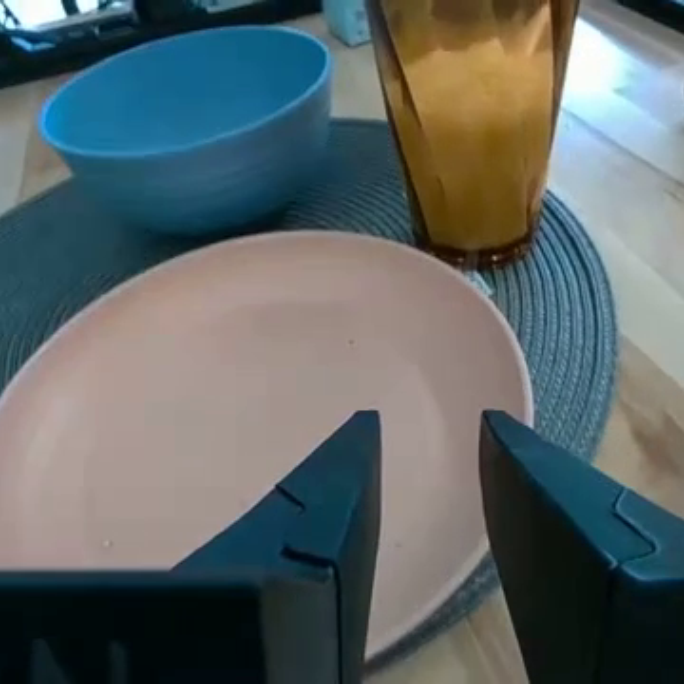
Prompt: Test: the small blue bowl width greater than 25 cm? Write 1 for yes and 0 for no.
Response: 0

Prompt: Report the depth value at the pink plate.
Response: ~27.8 cm.

Prompt: how far apart the small blue bowl at x=187, y=126 and the pink plate at x=287, y=329
Response: ~18.3 cm.

